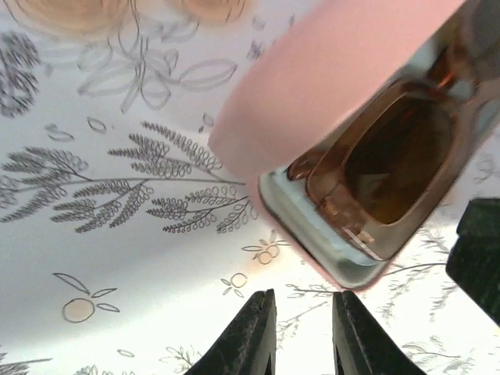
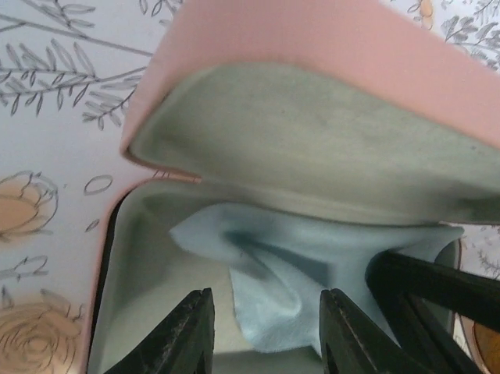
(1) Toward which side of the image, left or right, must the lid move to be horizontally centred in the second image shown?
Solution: left
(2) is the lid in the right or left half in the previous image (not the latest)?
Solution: right
